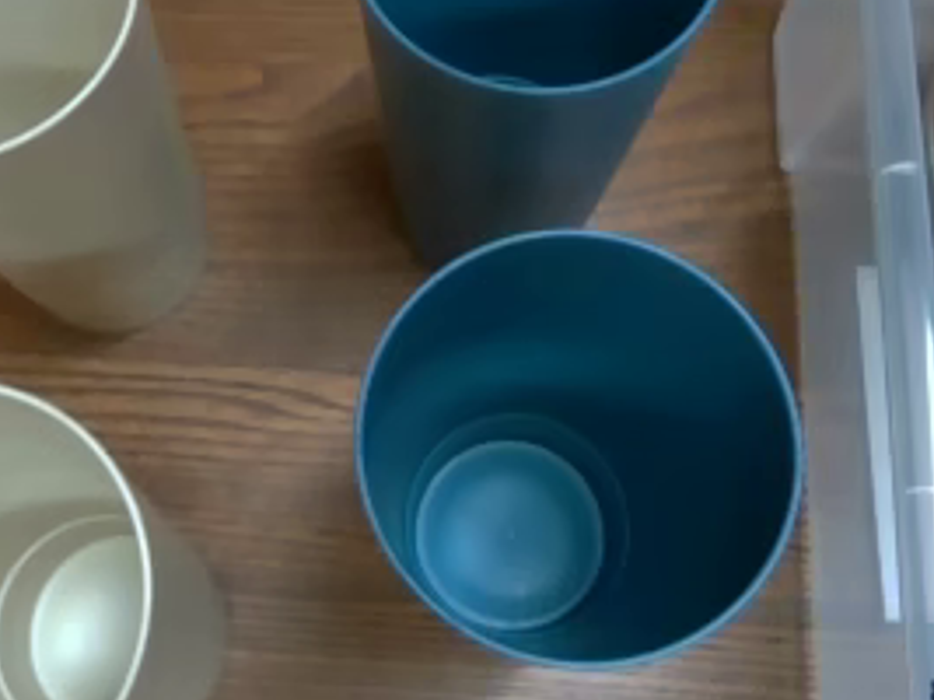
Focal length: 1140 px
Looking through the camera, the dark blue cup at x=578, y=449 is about 374 mm away.
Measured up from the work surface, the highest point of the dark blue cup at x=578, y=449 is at 159 mm.
